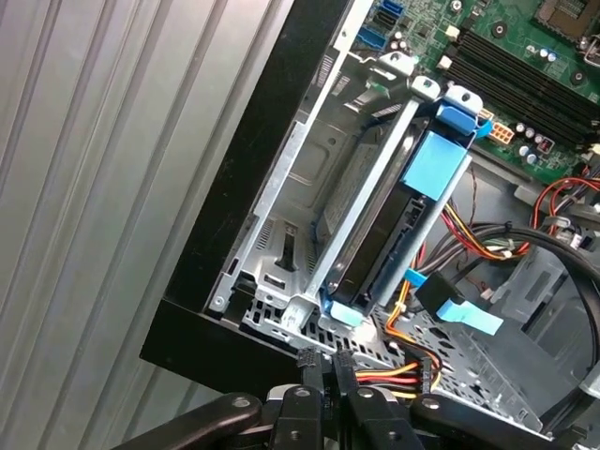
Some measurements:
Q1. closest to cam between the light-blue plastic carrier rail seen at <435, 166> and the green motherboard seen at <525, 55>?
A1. the light-blue plastic carrier rail

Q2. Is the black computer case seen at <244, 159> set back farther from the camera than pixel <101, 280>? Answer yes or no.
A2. no

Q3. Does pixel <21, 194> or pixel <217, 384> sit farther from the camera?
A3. pixel <21, 194>

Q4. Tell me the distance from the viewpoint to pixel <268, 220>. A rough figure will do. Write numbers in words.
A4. twelve inches

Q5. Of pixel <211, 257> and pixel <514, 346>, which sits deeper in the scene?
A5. pixel <514, 346>

